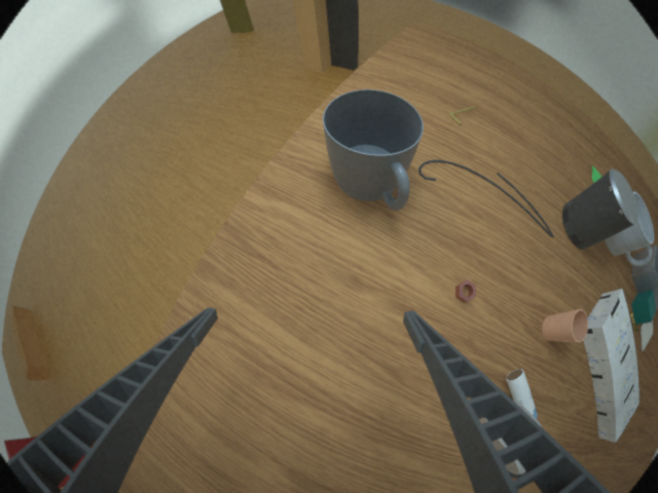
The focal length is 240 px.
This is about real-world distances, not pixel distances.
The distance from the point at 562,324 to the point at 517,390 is 8 cm.
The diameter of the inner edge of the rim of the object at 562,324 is 3 cm.
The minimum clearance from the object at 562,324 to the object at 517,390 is 5 cm.
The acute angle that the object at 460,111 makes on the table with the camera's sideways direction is 29 degrees.
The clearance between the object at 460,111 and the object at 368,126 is 13 cm.
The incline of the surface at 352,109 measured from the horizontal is 89 degrees.
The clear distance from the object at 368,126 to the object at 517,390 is 21 cm.
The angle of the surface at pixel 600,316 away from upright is 1 degree.
